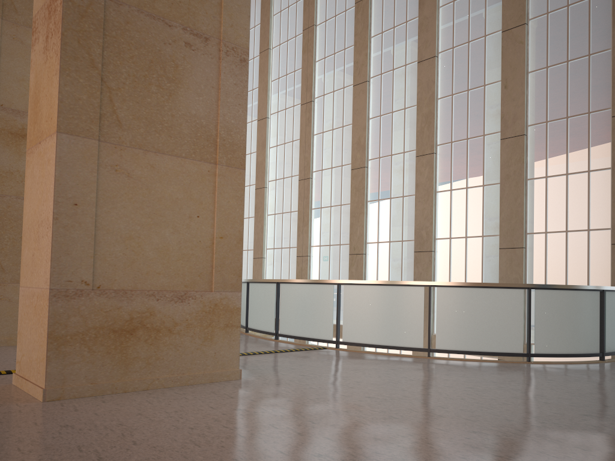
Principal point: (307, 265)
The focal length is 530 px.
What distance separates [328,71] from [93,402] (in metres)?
19.9

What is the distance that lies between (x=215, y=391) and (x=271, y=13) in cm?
2385

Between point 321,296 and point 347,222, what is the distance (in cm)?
864

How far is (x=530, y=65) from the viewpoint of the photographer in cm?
1653

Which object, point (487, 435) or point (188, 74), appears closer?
point (487, 435)

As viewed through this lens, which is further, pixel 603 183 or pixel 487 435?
pixel 603 183

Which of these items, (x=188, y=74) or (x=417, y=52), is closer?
(x=188, y=74)

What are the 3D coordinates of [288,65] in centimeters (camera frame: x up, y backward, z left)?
(961, -2558, 91)

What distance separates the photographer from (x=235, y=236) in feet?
29.0

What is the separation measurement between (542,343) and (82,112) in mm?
10309

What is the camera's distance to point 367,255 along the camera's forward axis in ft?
69.5

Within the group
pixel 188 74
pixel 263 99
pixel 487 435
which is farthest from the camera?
pixel 263 99

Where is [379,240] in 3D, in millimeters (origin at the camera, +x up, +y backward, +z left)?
(974, -20770, -2828)

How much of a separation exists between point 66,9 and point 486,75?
14.3 m

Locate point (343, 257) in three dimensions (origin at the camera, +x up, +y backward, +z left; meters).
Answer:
(0.31, -22.20, -1.52)

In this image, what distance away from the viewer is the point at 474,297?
1210 centimetres

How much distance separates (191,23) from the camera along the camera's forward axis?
839 cm

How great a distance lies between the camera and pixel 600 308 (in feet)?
41.0

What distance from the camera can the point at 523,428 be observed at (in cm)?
612

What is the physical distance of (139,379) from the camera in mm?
7682

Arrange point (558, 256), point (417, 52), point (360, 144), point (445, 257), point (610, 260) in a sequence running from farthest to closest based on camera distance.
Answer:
1. point (360, 144)
2. point (417, 52)
3. point (445, 257)
4. point (558, 256)
5. point (610, 260)

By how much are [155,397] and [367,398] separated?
9.73 feet

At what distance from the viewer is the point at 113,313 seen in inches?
294
